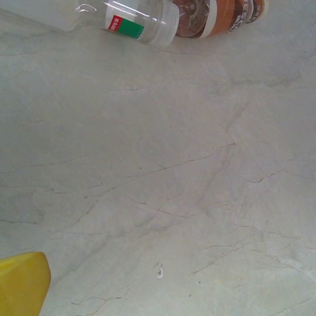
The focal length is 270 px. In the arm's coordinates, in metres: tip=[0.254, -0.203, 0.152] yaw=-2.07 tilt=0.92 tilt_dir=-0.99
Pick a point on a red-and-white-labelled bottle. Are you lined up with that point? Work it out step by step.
Red-and-white-labelled bottle: at (127, 20)
Going straight down, the gripper lands at: (87, 260)
Offset right in the picture ~ 0.001 m
Offset up in the picture ~ 0.191 m
Picture right, in the arm's axes = (cos(yaw), sin(yaw)) = (cos(-2.07), sin(-2.07)) = (-0.479, -0.878)
Picture up, in the arm's axes = (-sin(yaw), cos(yaw)) = (0.878, -0.479)
Move = offset right * picture right + offset up * picture up = 0.001 * (-0.479, -0.878) + 0.191 * (0.878, -0.479) = (0.167, -0.092) m
Goal = tip + move = (0.254, -0.203) + (0.167, -0.092) = (0.421, -0.295) m
Distance to move = sqrt(0.167**2 + (-0.092)**2) = 0.191 m
Lined up (within 0.02 m)? 0.191 >= 0.02, so no
